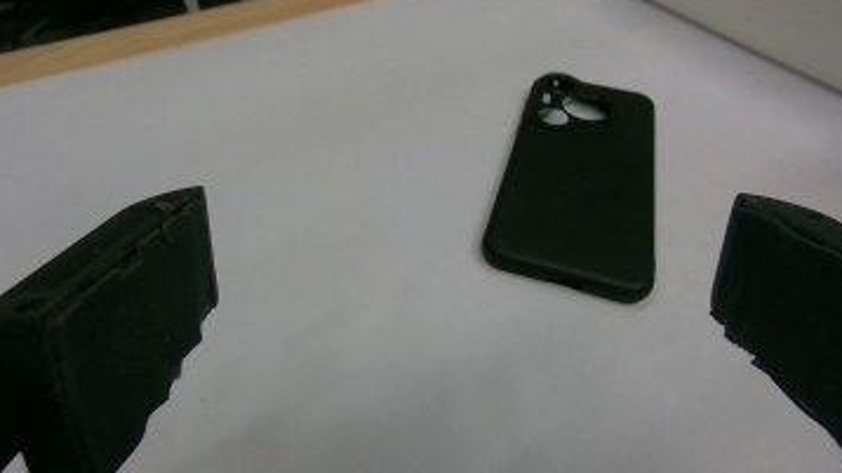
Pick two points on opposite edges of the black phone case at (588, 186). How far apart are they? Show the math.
Actual size: about 7.6 cm
Edges: (508, 164), (655, 205)
Apparent size = sqrt((655 - 508)^2 + (205 - 164)^2) = 153 px
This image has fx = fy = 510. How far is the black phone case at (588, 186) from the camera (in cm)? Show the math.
Depth = focal length * actual size / apparent size = 510 * 7.6 / 153 = 25.3 cm
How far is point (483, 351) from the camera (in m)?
0.208
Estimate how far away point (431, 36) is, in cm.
39.6
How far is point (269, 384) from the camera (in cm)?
19.6
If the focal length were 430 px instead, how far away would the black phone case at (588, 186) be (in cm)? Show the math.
Depth = focal length * actual size / apparent size = 430 * 7.6 / 153 = 21.4 cm
